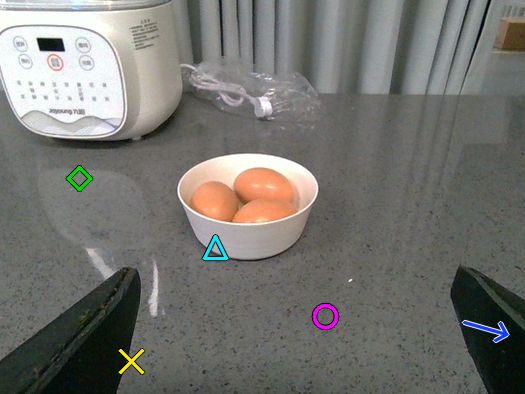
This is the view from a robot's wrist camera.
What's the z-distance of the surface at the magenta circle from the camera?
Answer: 269mm
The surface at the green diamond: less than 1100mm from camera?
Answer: yes
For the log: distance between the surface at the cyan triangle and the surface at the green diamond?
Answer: 217mm
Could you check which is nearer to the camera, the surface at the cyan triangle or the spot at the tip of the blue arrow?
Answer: the spot at the tip of the blue arrow
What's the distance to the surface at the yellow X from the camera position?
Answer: 236mm
